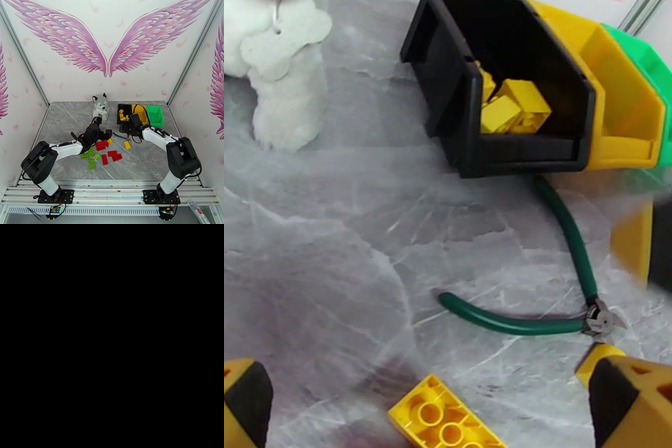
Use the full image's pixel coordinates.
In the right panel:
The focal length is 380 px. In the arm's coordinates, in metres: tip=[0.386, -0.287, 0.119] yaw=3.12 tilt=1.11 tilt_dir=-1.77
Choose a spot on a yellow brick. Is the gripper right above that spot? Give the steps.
Yellow brick: pixel (448, 429)
Where the gripper would land: (367, 401)
Offset right in the picture ≈ 0.039 m
Offset up in the picture ≈ -0.015 m
Picture right, in the arm's axes = (cos(yaw), sin(yaw)) = (cos(3.12), sin(3.12)) = (-1.000, 0.022)
Picture up, in the arm's axes = (-sin(yaw), cos(yaw)) = (-0.022, -1.000)
Move = offset right × picture right + offset up × picture up = 0.039 × (-1.000, 0.022) + (-0.015) × (-0.022, -1.000) = (-0.039, 0.016) m
Target = tip + move = (0.386, -0.287) + (-0.039, 0.016) = (0.347, -0.271) m
Distance to move = √((-0.039)² + 0.016²) = 0.042 m
Lined up (within 0.02 m)? 0.042 ≥ 0.02, so no
